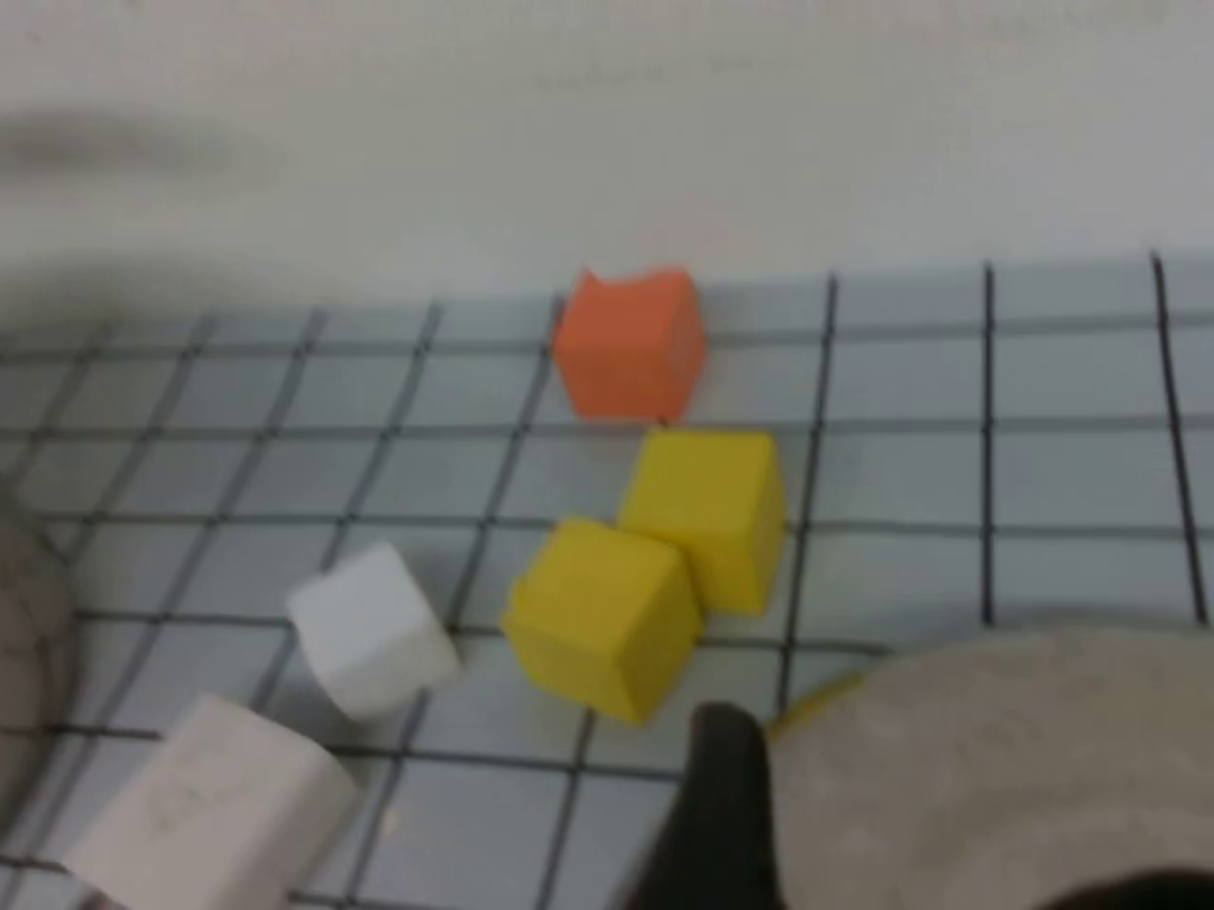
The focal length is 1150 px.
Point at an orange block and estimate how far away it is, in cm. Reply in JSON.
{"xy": [630, 336], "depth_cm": 35.6}
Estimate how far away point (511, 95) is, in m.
0.37
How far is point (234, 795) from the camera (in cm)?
27.9
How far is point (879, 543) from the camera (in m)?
0.32
